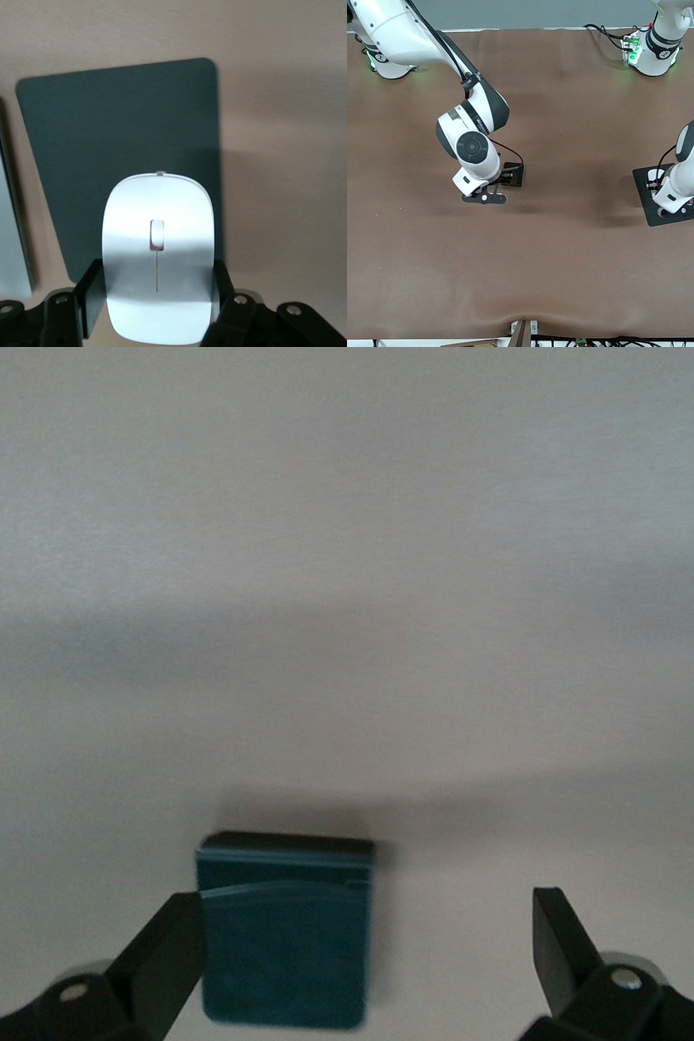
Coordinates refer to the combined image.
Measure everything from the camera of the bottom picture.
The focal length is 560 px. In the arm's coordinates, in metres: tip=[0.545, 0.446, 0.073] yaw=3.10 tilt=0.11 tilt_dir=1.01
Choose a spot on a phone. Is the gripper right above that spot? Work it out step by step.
Phone: pixel (286, 947)
Going straight down, the gripper lands at: (386, 807)
Offset right in the image ≈ -0.040 m
Offset up in the image ≈ -0.055 m
Image right, in the arm's axes = (cos(yaw), sin(yaw)) = (cos(3.10), sin(3.10)) = (-0.999, 0.042)
Image up, in the arm's axes = (-sin(yaw), cos(yaw)) = (-0.042, -0.999)
Move = offset right · image right + offset up · image up = -0.040 · (-0.999, 0.042) + (-0.055) · (-0.042, -0.999) = (0.042, 0.053) m
Target = tip + move = (0.545, 0.446) + (0.042, 0.053) = (0.587, 0.499) m
Distance to move = √(0.042² + 0.053²) = 0.068 m
Lined up (within 0.02 m)? 0.068 ≥ 0.02, so no
